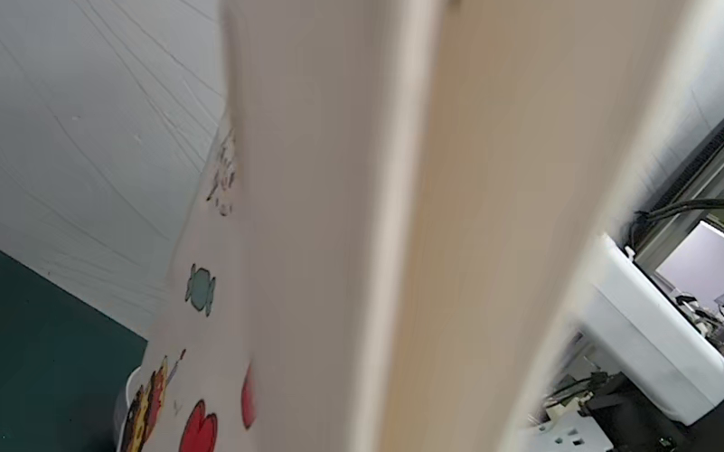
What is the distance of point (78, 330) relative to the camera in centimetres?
62.6

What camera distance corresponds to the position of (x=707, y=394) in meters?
0.475

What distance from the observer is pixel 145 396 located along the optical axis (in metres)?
0.199

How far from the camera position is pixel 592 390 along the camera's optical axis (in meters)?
0.525

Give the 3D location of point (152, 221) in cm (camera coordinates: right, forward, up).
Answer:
(-25.2, 69.9, 0.6)

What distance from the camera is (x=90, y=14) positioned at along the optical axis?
0.623 meters

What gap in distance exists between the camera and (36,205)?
677 millimetres

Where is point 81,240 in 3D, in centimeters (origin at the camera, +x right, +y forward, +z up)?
(-33.7, 69.5, -1.5)

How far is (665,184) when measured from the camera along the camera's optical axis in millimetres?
763

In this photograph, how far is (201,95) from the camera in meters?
0.662

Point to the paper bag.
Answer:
[349, 172]
